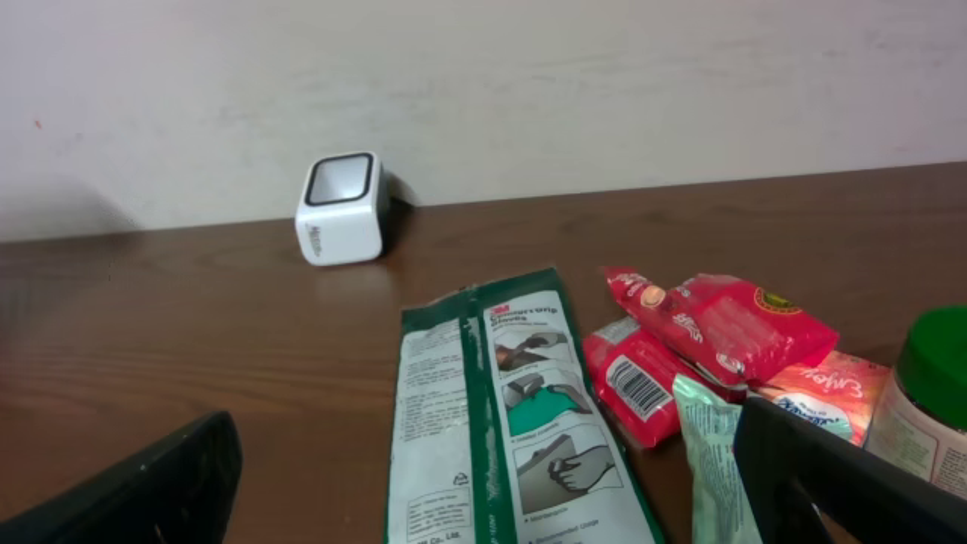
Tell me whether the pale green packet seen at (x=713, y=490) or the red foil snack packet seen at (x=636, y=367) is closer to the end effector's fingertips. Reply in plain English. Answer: It would be the pale green packet.
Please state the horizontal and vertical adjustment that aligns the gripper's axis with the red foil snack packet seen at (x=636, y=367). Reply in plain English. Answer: It's 0.092 m to the right and 0.102 m down in the gripper's frame.
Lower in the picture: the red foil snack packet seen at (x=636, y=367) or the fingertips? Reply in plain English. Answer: The fingertips are lower in the picture.
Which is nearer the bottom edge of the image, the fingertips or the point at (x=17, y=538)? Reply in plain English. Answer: The point at (x=17, y=538) is nearer the bottom of the image than the fingertips.
